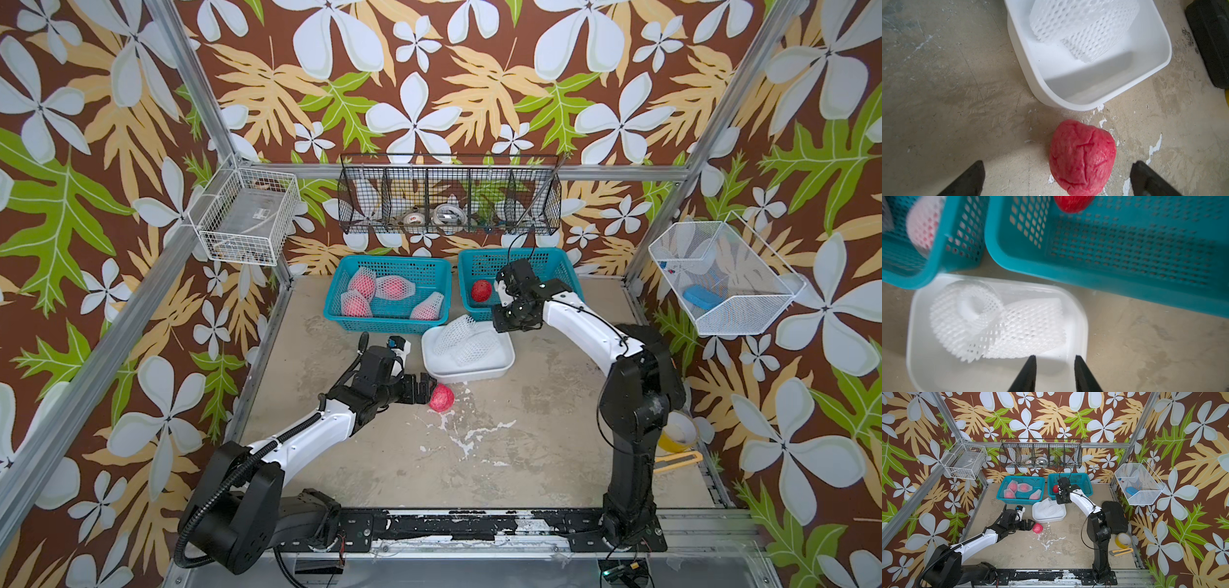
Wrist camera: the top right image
Operator: In this picture, the white tub seen at [1078, 85] is left of the gripper or right?
Robot: right
Operator: Along the approach direction, how far must the gripper still advance to reach the white tub seen at [1078, 85]?
Robot: roughly 5.4in
